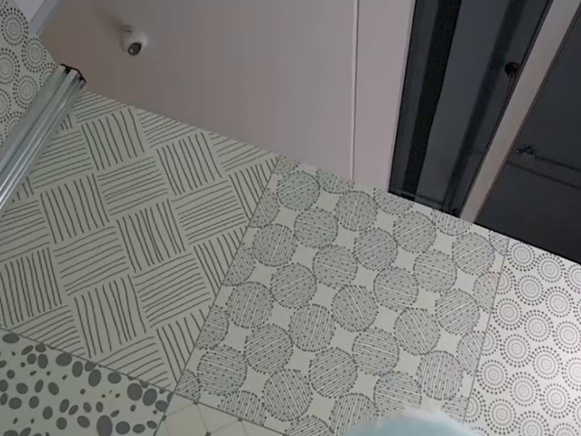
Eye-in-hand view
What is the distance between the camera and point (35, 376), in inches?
Roughly 31.8in
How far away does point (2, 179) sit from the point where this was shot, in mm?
Roughly 913mm
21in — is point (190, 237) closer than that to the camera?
Nope
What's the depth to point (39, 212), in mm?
Roughly 910mm
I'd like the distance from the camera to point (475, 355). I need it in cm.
Roughly 75.4cm
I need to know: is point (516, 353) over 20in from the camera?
Yep
